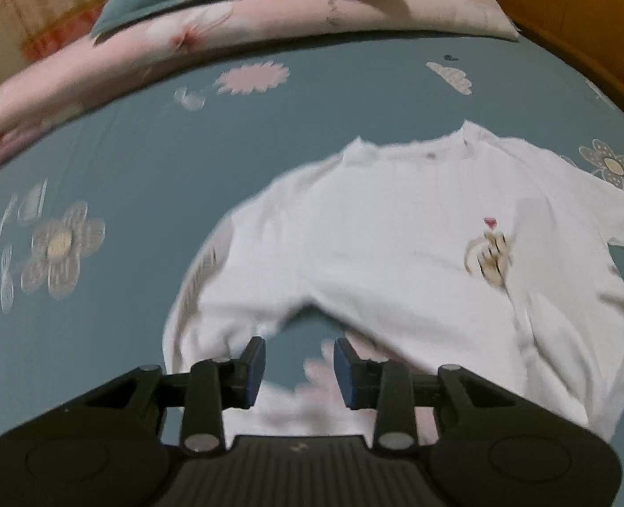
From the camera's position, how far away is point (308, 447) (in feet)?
0.183

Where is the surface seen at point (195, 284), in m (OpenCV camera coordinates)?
(-0.117, 0.031, 0.318)

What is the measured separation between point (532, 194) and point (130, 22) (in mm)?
838

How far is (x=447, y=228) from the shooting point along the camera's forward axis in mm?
339

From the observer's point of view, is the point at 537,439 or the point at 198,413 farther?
the point at 198,413

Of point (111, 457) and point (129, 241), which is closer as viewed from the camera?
point (111, 457)

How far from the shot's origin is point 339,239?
0.342 m

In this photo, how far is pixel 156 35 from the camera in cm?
53.8

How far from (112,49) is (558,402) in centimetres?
91.3

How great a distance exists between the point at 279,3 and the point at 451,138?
18.78 inches

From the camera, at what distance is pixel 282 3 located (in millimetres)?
559

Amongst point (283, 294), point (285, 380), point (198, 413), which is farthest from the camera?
point (283, 294)

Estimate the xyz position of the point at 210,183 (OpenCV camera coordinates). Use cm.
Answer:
(-13.2, -9.3, 41.4)

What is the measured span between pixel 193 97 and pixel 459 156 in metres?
0.484

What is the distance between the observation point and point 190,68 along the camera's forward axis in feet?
2.104

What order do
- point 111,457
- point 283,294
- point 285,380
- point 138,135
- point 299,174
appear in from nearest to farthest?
point 111,457, point 285,380, point 283,294, point 299,174, point 138,135

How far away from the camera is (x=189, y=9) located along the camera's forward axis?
54.0 centimetres

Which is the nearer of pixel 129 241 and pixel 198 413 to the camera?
pixel 198 413

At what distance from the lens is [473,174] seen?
14.83 inches

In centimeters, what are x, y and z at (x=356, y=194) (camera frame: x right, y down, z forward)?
(5.1, -6.8, 37.3)

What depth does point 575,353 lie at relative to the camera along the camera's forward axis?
0.182 meters

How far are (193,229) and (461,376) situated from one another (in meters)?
0.347

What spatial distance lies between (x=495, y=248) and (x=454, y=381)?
289 mm
